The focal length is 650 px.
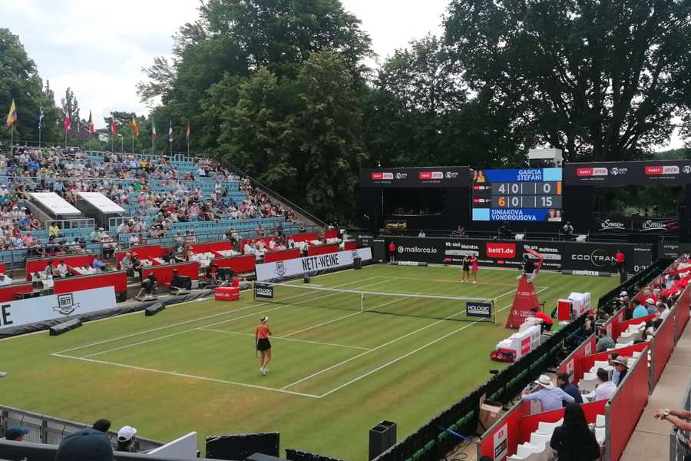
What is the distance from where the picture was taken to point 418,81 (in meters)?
68.6

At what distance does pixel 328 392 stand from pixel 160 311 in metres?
14.9

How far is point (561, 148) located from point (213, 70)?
120ft

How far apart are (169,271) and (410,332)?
1600 centimetres

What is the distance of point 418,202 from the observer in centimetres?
5775

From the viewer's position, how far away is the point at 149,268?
1356 inches

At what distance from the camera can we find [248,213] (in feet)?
166

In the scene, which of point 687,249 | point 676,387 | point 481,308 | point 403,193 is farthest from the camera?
point 403,193

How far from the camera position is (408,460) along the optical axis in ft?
35.0

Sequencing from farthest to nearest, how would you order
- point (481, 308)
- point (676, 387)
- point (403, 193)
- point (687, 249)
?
point (403, 193)
point (687, 249)
point (481, 308)
point (676, 387)

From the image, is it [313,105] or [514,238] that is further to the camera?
[313,105]

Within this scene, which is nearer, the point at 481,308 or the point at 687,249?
the point at 481,308

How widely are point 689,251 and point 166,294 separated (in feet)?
108

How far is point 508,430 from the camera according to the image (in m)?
11.7

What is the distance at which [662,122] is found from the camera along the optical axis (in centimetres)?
6212

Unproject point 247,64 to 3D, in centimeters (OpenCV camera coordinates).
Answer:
(-1047, -1777, 6988)

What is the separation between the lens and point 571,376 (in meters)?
15.7

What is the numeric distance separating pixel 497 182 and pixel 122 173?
27645 millimetres

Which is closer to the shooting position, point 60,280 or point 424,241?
point 60,280

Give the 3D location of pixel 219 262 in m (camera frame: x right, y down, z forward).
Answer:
(-7.59, 1.93, 39.50)

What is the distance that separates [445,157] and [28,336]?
47842 mm

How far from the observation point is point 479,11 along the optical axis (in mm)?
63531

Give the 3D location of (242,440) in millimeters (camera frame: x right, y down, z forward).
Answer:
(-1784, 3627, 11289)
